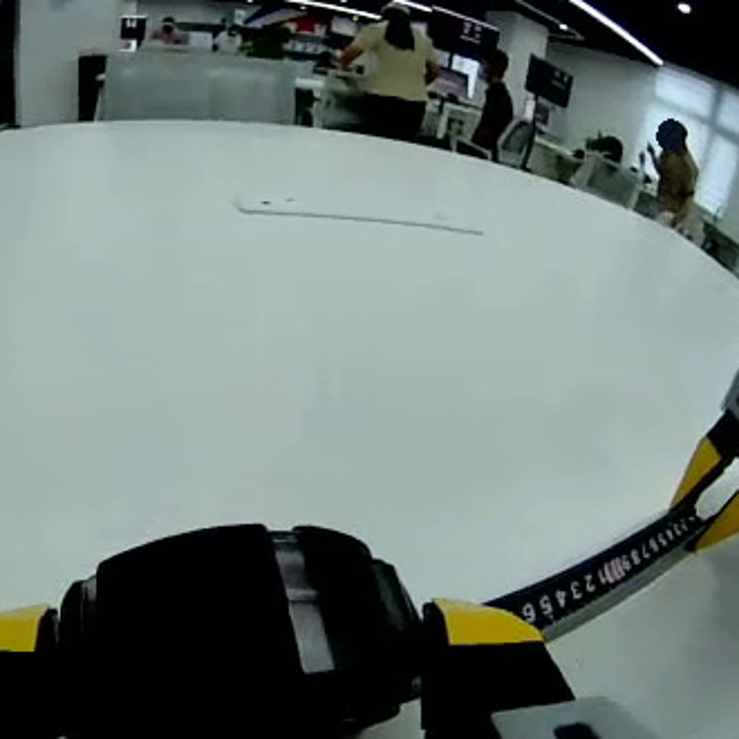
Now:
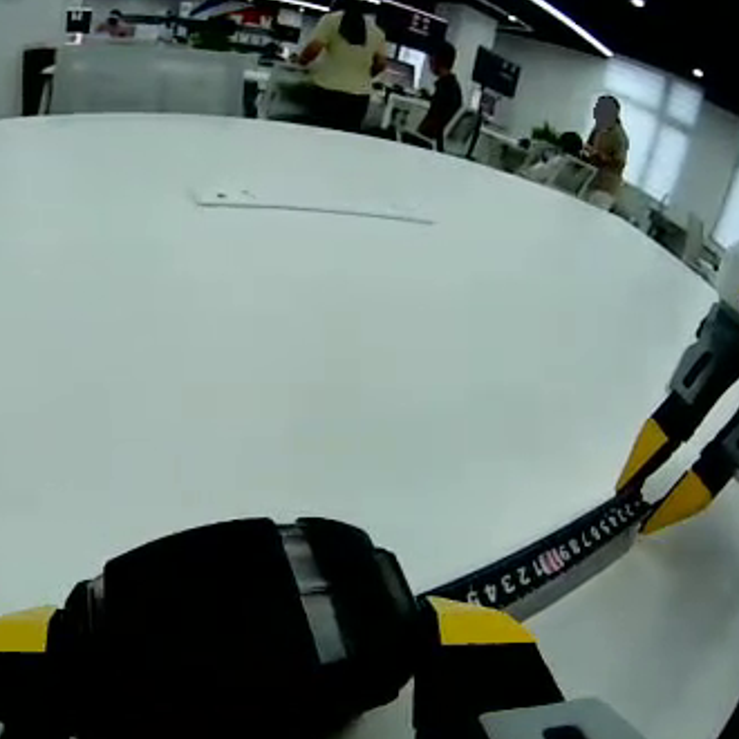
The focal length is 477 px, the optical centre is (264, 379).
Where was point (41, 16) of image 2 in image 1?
[95, 23]
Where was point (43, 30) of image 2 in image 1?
[97, 36]
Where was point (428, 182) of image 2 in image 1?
[478, 192]
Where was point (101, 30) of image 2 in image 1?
[156, 37]
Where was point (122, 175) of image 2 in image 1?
[169, 182]
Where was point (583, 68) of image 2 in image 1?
[634, 77]
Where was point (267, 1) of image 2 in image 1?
[321, 9]
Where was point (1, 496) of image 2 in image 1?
[24, 492]
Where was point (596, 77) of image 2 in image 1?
[648, 86]
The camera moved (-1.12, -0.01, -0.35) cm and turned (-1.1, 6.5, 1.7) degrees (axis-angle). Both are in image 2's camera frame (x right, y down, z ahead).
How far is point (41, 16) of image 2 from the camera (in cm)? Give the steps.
In image 1: (95, 23)
Lens distortion: too large to triangulate
Depth by eye ≈ 390.6 cm
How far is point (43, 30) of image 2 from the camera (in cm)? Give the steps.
In image 1: (97, 36)
Lens distortion: too large to triangulate
Depth by eye ≈ 401.0 cm
